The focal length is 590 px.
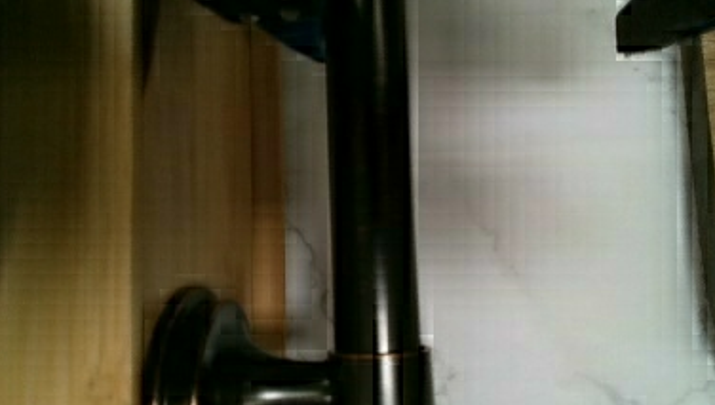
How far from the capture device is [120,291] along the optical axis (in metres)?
0.10

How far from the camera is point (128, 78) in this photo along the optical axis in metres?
0.11

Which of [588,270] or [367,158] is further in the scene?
[588,270]

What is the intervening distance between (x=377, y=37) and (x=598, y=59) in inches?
4.87

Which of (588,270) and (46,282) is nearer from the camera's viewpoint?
(46,282)

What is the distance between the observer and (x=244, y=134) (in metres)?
0.20

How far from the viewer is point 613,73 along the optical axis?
22.7cm

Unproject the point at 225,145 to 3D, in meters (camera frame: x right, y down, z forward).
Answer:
(-0.040, -0.017, 0.178)

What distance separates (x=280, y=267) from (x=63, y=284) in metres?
0.12

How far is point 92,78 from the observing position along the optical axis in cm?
10.8

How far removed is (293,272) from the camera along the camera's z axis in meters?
0.23

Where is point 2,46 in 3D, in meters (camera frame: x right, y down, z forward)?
(-0.064, -0.028, 0.107)

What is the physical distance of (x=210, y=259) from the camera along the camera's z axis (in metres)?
0.16

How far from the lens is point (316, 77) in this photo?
0.780ft

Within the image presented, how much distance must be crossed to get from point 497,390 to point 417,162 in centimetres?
9.2

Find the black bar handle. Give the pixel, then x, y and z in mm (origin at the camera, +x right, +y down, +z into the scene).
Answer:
(369, 175), at (3, -6, 140)

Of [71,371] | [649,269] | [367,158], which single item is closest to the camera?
[71,371]

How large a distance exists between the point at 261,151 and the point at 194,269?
0.234 ft
